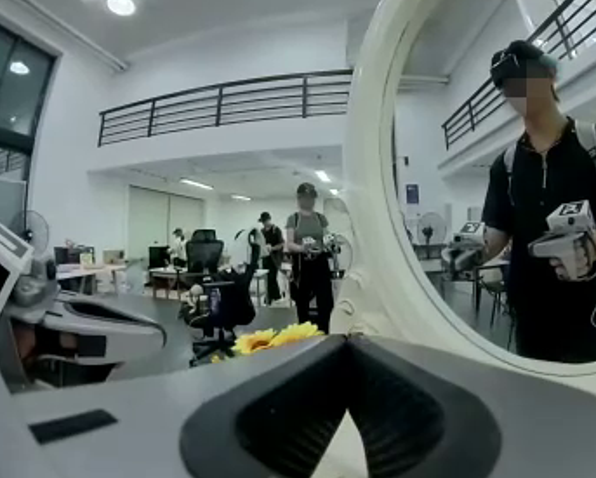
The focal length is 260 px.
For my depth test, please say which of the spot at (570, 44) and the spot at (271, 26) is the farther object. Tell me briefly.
Farther: the spot at (271, 26)
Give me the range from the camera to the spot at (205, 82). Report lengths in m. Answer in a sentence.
It's roughly 4.13 m from the lens.
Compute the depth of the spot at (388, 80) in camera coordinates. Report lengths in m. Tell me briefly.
Around 0.36 m.
